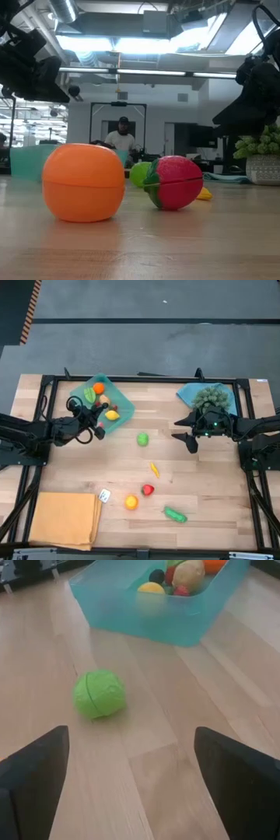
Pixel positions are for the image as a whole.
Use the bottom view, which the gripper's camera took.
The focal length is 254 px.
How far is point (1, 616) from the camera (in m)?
0.466
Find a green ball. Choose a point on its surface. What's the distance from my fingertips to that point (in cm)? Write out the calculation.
Where the fingertips would meet: pixel (135, 740), depth ≈ 10.9 cm
Green ball: pixel (99, 694), depth ≈ 23.7 cm
Forward = object depth − fingertip depth = 23.7 − 10.9 = 12.8 cm
Right of the fingertips ≈ -2.2 cm
Down from the fingertips ≈ -2.2 cm
Straight-line distance = √(forward² + right² + down²) = √(12.8² + (-2.2)² + (-2.2)²) = 13.2 cm
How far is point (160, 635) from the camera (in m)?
0.314
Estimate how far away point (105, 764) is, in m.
0.223
